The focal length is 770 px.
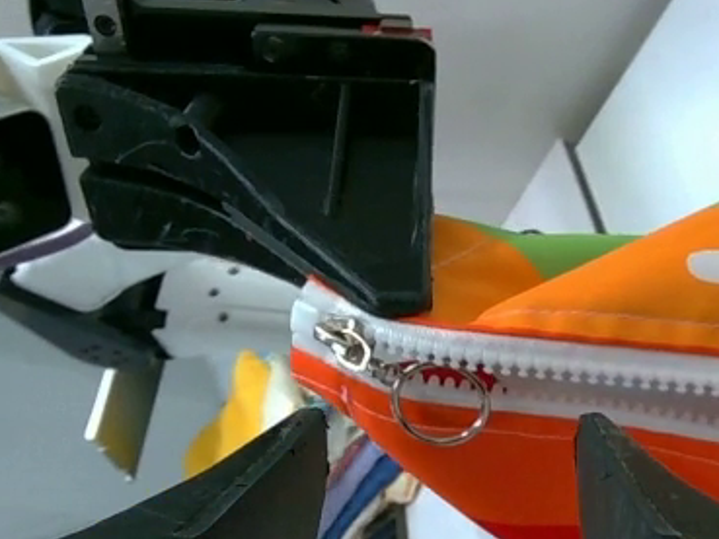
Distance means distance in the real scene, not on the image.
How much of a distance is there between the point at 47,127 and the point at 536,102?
0.581 m

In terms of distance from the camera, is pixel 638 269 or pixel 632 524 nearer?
pixel 632 524

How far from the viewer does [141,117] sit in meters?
0.213

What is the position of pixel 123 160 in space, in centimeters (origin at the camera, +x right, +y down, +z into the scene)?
(-6.3, -2.9, 22.4)

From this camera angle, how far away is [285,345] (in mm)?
552

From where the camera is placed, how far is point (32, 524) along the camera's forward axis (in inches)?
86.53

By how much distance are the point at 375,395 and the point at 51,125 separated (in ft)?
0.482

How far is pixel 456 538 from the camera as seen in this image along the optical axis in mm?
750

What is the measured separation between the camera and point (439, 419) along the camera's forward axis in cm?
16.6

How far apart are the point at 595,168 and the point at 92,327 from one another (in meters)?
0.450

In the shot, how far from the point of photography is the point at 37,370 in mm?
2298

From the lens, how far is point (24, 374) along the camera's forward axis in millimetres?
2289

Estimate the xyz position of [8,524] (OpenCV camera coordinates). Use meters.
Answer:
(-0.947, 0.699, 2.189)

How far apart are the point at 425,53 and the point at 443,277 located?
2.84 inches

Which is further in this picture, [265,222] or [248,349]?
[248,349]

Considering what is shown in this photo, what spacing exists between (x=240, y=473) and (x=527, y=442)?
0.253 ft

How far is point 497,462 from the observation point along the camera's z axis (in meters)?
0.167

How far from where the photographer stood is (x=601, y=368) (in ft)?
0.496

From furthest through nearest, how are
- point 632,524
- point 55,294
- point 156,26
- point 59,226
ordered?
point 55,294, point 59,226, point 156,26, point 632,524

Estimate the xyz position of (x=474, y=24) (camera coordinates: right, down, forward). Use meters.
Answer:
(0.106, -0.224, 0.708)

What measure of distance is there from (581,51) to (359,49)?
0.565 metres

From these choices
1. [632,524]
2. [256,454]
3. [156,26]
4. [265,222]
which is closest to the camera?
[632,524]

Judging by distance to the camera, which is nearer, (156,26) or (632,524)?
(632,524)
